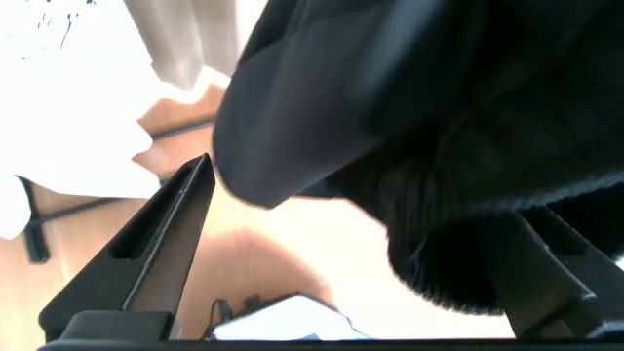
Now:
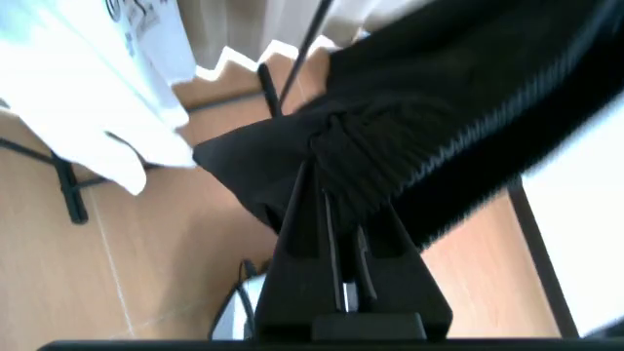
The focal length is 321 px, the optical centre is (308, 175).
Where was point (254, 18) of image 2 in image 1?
[226, 32]
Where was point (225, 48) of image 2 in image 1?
[204, 68]
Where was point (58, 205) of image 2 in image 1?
[17, 243]
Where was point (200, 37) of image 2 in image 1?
[166, 54]
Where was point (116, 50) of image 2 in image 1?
out of view
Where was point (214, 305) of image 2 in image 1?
out of view
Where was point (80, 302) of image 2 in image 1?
out of view
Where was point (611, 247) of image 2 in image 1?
out of view
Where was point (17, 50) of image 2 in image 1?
out of view
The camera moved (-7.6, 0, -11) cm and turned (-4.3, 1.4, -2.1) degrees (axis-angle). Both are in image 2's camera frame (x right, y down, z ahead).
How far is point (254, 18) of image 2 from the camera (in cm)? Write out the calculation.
Match in image 1: (226, 32)
Lens distortion: small
With the camera's turn undone = (226, 32) rotated by (4.3, -1.4, 2.1) degrees = (220, -2)
Parallax in x = 220 - 254 = -34 px
Pixels from centre = 220 - 308 = -88 px
Depth = (focal length × move right - pixels from centre × move ahead) / parallax = (321 × (-7.6) - (-88) × (-11)) / (-34) = (-2439.6 - 968) / (-34) = -3407.6 / (-34) = 100.2 cm
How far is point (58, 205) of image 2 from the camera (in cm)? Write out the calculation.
Match in image 1: (17, 243)
Lens distortion: small
With the camera's turn undone = (17, 243) rotated by (4.3, -1.4, 2.1) degrees = (4, 209)
Parallax in x = 4 - 58 = -54 px
Pixels from centre = 4 - 308 = -304 px
Depth = (focal length × move right - pixels from centre × move ahead) / parallax = (321 × (-7.6) - (-304) × (-11)) / (-54) = (-2439.6 - 3344) / (-54) = -5783.6 / (-54) = 107.1 cm
